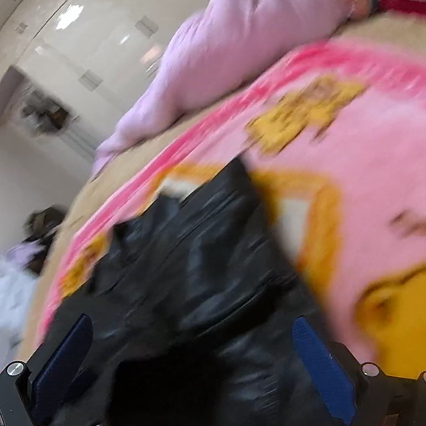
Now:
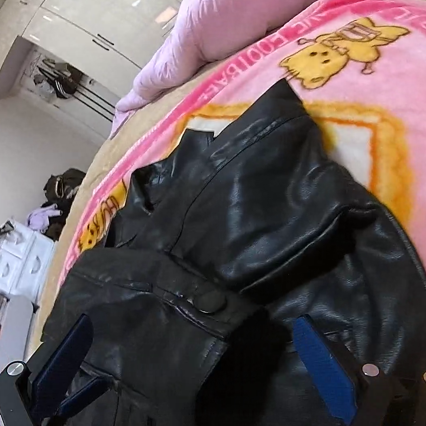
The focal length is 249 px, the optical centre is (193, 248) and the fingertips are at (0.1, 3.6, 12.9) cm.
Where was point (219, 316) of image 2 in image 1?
[180, 354]
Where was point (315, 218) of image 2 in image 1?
[250, 284]
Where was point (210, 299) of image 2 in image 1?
[172, 342]
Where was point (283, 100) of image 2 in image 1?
[237, 177]
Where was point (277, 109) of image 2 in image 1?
[233, 185]
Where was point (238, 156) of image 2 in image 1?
[200, 226]
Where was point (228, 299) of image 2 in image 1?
[186, 343]
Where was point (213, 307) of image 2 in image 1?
[175, 348]
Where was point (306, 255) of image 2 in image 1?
[240, 314]
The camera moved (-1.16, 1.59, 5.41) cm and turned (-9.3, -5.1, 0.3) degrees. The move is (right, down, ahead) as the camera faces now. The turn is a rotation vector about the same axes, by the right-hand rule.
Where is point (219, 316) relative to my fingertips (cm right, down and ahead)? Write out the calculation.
Same point in image 1: (180, 354)
Lens distortion: too large to triangulate
Depth by eye: about 13.4 cm
Right of the camera: about 1.5 cm
Down from the camera: about 3.8 cm
Offset = (right, down, depth) - fingertips = (1.5, 3.8, 13.4) - (0.1, 3.6, 12.9) = (1.4, 0.2, 0.5) cm
If I closed now, would that point be between the fingertips? yes
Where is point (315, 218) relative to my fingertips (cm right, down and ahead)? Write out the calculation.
Same point in image 1: (250, 284)
Lens distortion: too large to triangulate
Depth by eye: about 13.6 cm
Right of the camera: about 7.4 cm
Down from the camera: about -1.8 cm
Offset = (right, down, depth) - fingertips = (7.4, -1.8, 13.6) - (0.1, 3.6, 12.9) = (7.3, -5.4, 0.7) cm
If I closed now, would that point be between the fingertips? no
